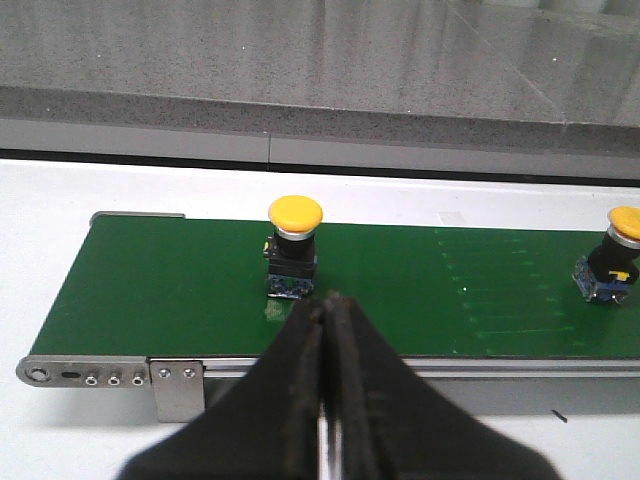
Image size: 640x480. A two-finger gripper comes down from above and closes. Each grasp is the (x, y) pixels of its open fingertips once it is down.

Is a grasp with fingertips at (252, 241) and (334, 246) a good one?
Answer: Yes

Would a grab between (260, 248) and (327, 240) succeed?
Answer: Yes

